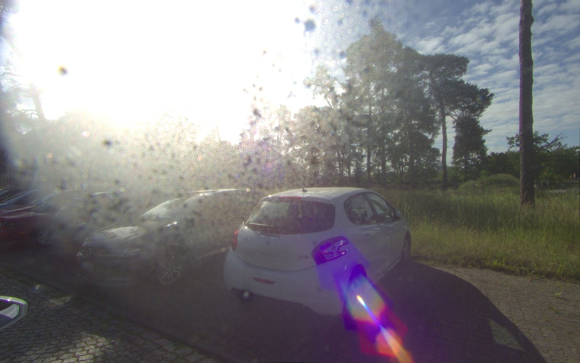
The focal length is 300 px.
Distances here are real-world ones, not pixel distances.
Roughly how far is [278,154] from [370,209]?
174ft

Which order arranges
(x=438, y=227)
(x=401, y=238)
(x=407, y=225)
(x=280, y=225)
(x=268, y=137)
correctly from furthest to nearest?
(x=268, y=137) → (x=438, y=227) → (x=407, y=225) → (x=401, y=238) → (x=280, y=225)

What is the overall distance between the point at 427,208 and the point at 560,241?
3.97 m

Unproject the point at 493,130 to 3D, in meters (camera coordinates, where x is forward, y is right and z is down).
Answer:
(39.16, 26.81, -7.20)

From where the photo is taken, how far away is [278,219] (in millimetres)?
3539

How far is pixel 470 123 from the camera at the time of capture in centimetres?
4187

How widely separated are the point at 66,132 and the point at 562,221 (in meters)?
21.5

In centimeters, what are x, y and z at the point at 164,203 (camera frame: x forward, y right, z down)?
(602, -255, 32)

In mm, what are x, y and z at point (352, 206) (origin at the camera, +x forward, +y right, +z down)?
(3752, 790, 234)

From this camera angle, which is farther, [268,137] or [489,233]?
[268,137]

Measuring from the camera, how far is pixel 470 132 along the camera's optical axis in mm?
39872

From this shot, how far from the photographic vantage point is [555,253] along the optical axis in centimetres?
540

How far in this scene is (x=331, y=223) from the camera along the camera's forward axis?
326 cm

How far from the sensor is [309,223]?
3.29 m

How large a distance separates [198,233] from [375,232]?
2.92 metres

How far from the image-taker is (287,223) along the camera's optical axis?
3541 mm

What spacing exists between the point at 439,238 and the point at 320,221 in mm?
4640

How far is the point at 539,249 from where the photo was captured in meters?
5.54

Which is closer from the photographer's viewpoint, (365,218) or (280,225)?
(280,225)

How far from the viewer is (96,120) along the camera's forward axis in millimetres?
18139

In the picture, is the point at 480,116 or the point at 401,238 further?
the point at 480,116

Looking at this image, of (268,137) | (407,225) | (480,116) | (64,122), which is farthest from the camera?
(268,137)

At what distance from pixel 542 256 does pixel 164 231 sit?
6.63 m
